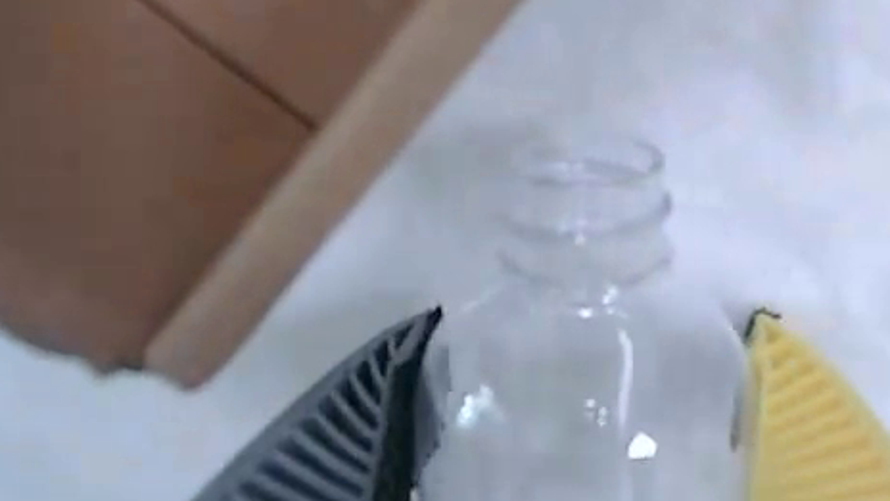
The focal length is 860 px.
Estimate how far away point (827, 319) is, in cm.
12.4
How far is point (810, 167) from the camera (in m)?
0.12
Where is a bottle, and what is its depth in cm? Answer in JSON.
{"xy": [582, 484], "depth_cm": 10.3}
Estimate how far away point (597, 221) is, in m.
0.11
